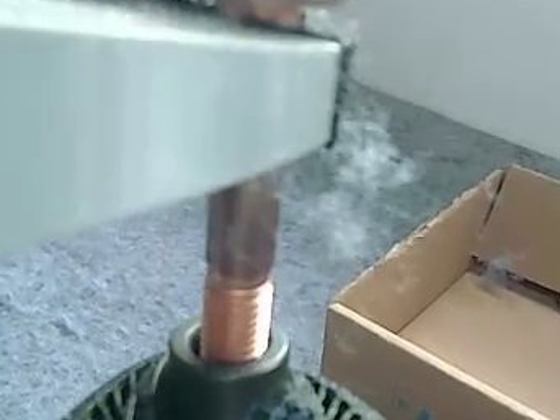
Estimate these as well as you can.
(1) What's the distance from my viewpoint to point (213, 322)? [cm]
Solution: About 10.3cm from the camera.
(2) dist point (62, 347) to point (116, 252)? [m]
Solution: Close to 0.072m.
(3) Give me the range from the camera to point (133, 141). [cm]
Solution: Estimated at 6.3cm.
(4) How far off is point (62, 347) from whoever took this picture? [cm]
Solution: 31.4cm from the camera.
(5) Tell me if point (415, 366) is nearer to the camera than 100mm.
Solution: No.
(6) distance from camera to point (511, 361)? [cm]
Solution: I'd estimate 31.7cm.
